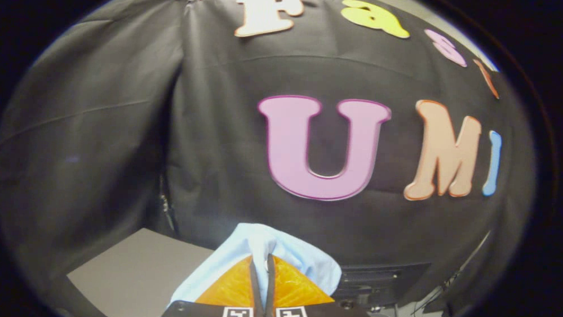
Please compute the straight-line distance between the black cloth booth wall at column 128, row 131 and the spot at pixel column 227, row 152.
(a) 12.3 inches
(b) 26.0 inches
a
which is nearer, the black cloth booth wall at column 128, row 131 or the spot at pixel column 373, row 244
(a) the black cloth booth wall at column 128, row 131
(b) the spot at pixel column 373, row 244
a
Range to the spot at pixel column 150, row 70?
(a) 7.6 inches
(b) 1.8 inches
(c) 15.7 inches
(d) 3.7 inches
c
At what distance from the camera does the spot at pixel column 227, row 152 appear?
(a) 36.4 inches
(b) 11.3 inches
(c) 6.3 inches
(d) 20.3 inches
d
I'd like the distance from the camera to the spot at pixel column 381, row 271.
(a) 81.3 inches
(b) 21.1 inches
(c) 41.4 inches
(d) 10.7 inches
d
between the spot at pixel column 397, row 178 and the spot at pixel column 225, row 144 which is further from camera
(a) the spot at pixel column 397, row 178
(b) the spot at pixel column 225, row 144
b
is the camera less than 40 inches away from the spot at pixel column 230, row 77
(a) No
(b) Yes
b
